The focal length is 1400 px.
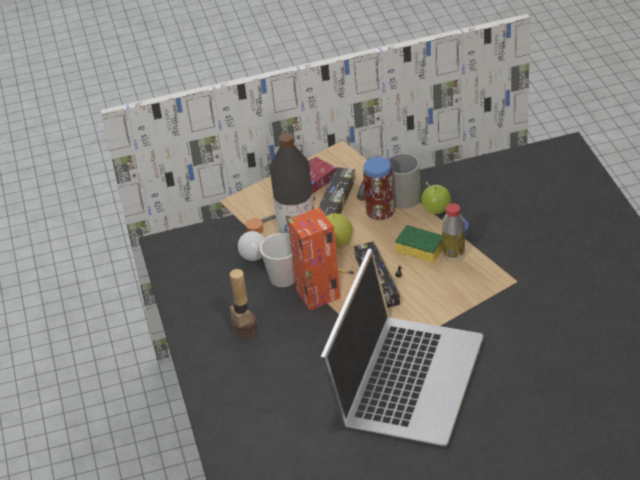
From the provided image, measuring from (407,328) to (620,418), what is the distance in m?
0.49

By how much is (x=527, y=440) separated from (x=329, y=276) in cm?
57.1

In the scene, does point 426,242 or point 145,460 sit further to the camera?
point 145,460

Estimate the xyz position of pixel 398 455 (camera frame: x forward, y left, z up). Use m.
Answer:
(2.737, -0.153, -0.421)

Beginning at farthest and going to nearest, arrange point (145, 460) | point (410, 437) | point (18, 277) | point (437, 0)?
point (437, 0) > point (18, 277) > point (145, 460) > point (410, 437)

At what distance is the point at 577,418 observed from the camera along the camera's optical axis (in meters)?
2.77

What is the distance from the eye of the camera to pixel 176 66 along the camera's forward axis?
5.19 metres

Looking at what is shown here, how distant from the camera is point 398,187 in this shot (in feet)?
10.66

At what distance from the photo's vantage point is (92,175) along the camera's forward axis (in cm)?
473.6

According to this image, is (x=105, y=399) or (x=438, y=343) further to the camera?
(x=105, y=399)

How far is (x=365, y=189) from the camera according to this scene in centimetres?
322.0

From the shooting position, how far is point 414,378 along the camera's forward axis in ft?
9.40

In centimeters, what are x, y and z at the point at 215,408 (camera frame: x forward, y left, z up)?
(286.7, 21.4, -34.4)

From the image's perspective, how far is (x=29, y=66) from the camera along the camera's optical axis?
5265 mm

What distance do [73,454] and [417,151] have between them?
4.093 feet

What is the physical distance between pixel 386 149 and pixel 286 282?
31.19 inches

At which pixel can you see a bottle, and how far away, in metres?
(290, 182), 3.045 metres

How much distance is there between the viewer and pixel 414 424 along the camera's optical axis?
2776 mm

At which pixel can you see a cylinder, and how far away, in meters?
[238,287], 2.927 meters
